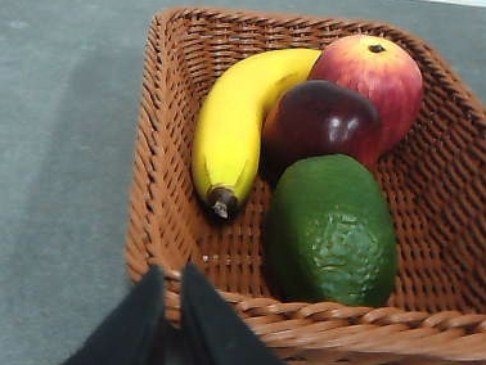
A crop window starts centred on the image; to move it farther from the dark maroon fruit at [325, 118], should it slide left or right? left
Want the brown wicker basket at [472, 220] closer to the image centre? Push it from which side, right or left? right
Which side of the gripper, left or right, faces toward the dark maroon fruit at [325, 118] in the camera image? right
Between saying the dark green avocado is on the photo's right and saying it is on the photo's left, which is the mistake, the second or the first? the second
If the gripper shifted slightly right, as seen from its camera, would its distance to the dark green avocado become larger or smaller? smaller
In image coordinates where y increases downward, which object has the smaller y value: the yellow banana or the dark green avocado? the yellow banana
